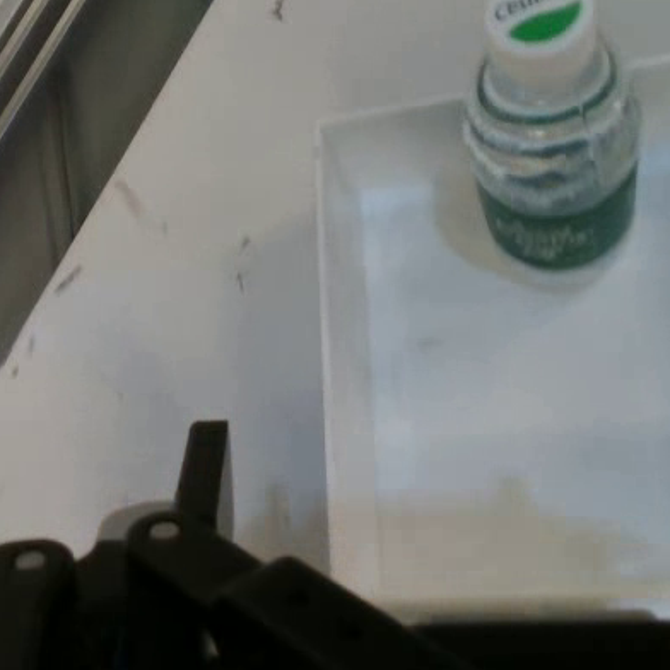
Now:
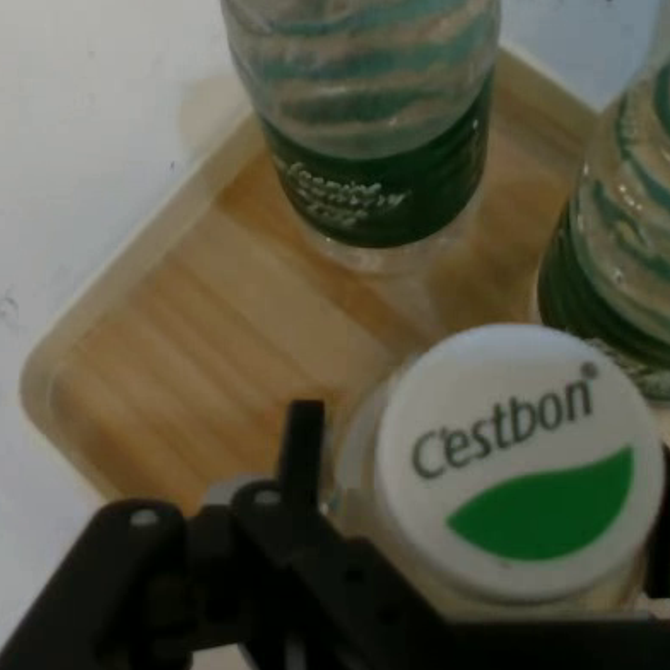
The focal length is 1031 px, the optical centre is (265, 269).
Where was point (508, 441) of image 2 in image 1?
moved
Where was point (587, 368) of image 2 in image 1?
moved
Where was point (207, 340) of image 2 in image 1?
out of view
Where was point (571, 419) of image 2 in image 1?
moved
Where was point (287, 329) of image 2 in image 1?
out of view
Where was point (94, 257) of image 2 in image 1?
out of view
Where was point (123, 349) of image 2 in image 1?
out of view
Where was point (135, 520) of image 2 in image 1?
on the gripper
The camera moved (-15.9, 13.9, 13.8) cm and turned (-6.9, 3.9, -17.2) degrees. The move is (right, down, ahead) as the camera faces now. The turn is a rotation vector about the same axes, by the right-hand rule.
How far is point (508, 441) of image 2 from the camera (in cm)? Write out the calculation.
In image 1: it moved, so can't triangulate
Depth ≈ 14.4 cm
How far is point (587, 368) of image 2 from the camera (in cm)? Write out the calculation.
In image 1: it moved, so can't triangulate
Depth ≈ 14.9 cm
